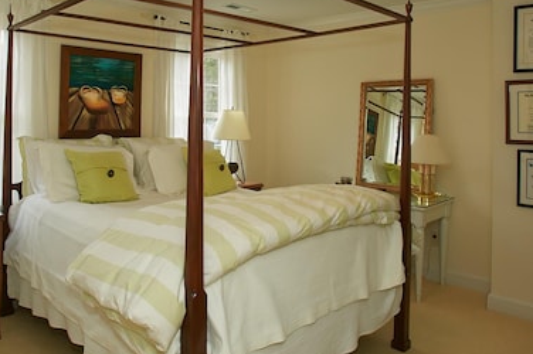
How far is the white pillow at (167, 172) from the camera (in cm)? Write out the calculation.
Endpoints: (167, 144), (167, 195)
Real span: about 36.6 cm
Span in pixels = 195 - 144 = 51 px
Focal length: about 490 px
Depth = focal length * real span / span in pixels = 490 * 36.6 / 51 = 351.6 cm
